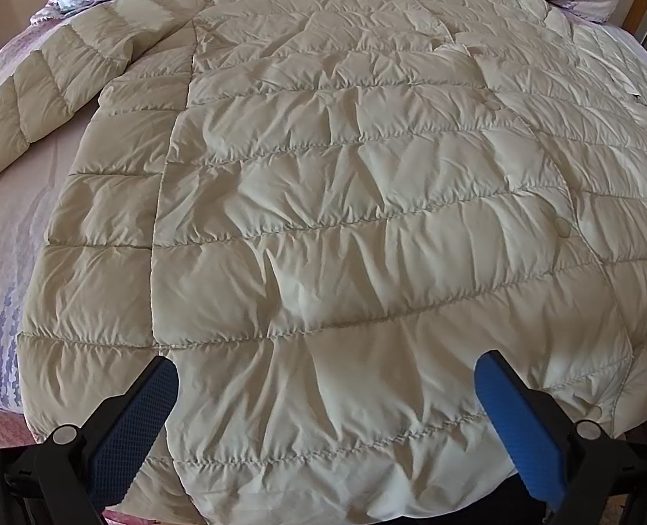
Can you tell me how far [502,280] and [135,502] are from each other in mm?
182

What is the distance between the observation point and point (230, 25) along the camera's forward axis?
9.55 inches

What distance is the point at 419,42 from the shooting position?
0.222 meters

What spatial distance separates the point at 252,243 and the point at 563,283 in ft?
0.451

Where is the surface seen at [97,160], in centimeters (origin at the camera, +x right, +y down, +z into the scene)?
(-12.6, -5.6, 16.5)

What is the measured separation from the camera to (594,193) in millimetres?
165

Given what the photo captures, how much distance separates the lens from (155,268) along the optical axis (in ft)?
0.464

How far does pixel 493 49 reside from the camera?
228 mm

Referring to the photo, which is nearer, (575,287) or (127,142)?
(575,287)

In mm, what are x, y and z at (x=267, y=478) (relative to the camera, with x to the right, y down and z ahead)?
(-21, 79, 113)

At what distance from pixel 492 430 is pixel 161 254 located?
152mm

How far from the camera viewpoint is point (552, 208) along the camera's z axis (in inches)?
5.94

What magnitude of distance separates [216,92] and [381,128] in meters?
0.100

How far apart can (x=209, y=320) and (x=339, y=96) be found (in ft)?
0.455

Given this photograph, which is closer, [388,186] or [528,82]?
[388,186]

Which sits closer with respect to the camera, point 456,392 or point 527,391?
point 527,391

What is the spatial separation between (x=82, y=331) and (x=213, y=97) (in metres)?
0.145

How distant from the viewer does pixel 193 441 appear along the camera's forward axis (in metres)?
0.116

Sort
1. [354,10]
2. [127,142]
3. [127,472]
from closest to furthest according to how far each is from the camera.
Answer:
[127,472]
[127,142]
[354,10]

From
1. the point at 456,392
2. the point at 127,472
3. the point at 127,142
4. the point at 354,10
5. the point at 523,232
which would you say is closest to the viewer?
the point at 127,472

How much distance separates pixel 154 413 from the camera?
0.089 m

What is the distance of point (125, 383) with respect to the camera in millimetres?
120

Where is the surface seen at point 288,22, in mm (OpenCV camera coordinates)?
(-28, -193, 240)
